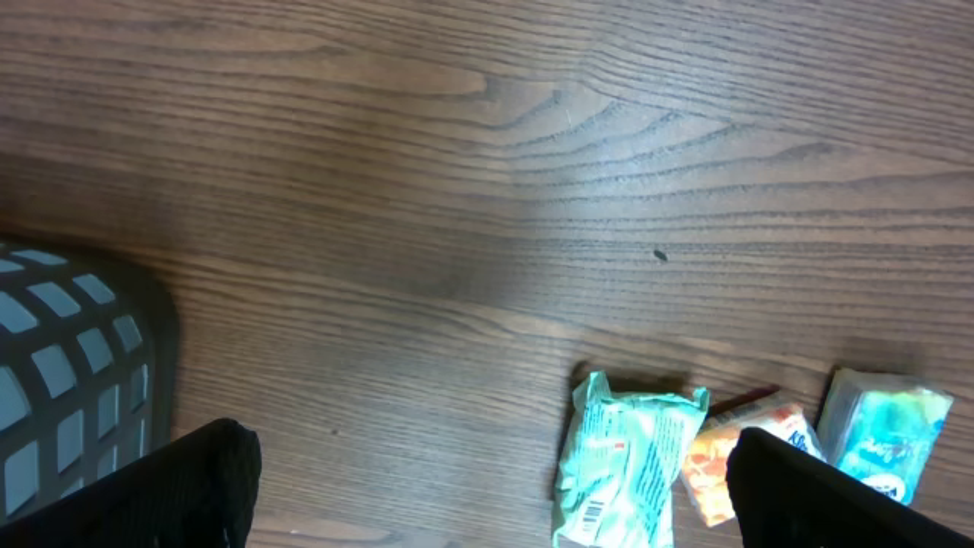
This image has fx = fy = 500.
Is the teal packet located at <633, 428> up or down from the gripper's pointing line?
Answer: Down.
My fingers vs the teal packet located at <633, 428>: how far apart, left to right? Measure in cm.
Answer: 7.9 centimeters to the right.
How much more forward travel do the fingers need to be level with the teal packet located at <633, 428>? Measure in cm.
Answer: About 13.4 centimeters.
